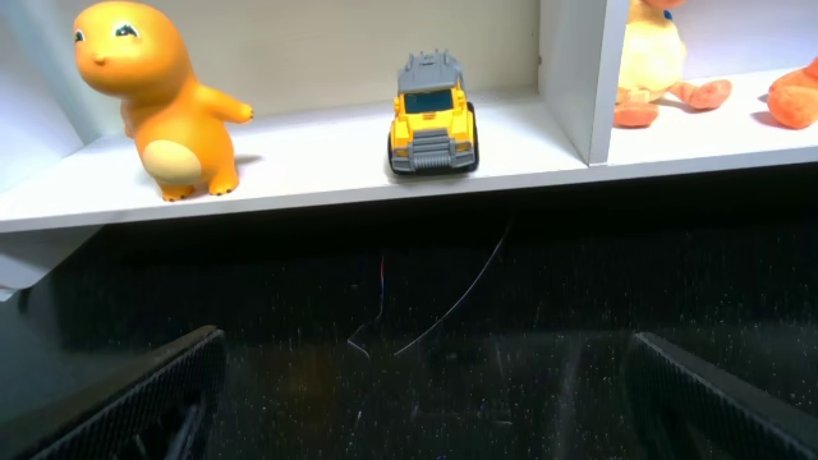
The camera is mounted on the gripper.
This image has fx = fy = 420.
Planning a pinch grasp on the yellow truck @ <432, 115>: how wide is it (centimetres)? Somewhere near 6 cm.
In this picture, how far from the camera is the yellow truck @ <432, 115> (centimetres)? Close to 27 cm.
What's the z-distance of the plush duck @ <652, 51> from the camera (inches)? About 12 in.
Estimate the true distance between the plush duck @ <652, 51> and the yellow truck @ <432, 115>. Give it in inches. Roughly 7 in.
